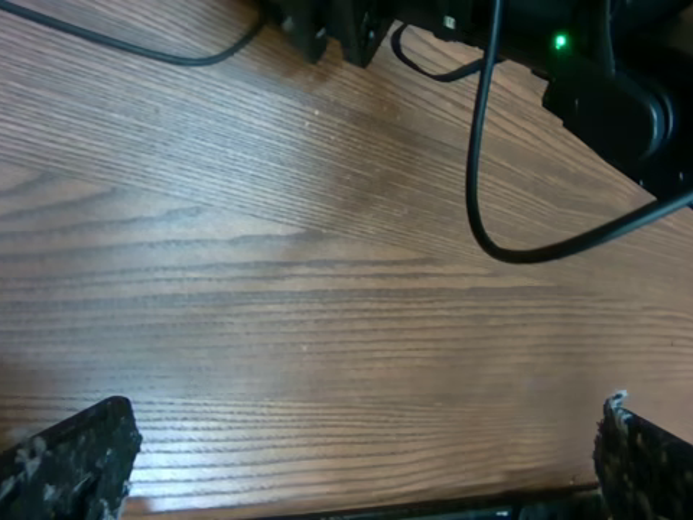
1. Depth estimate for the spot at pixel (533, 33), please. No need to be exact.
About 21 cm.
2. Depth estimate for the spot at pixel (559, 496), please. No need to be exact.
About 46 cm.
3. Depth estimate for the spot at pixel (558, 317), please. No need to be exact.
About 44 cm.
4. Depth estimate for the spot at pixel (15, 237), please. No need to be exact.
About 26 cm.
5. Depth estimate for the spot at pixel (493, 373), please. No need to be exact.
About 42 cm.
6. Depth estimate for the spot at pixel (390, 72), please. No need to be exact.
About 34 cm.
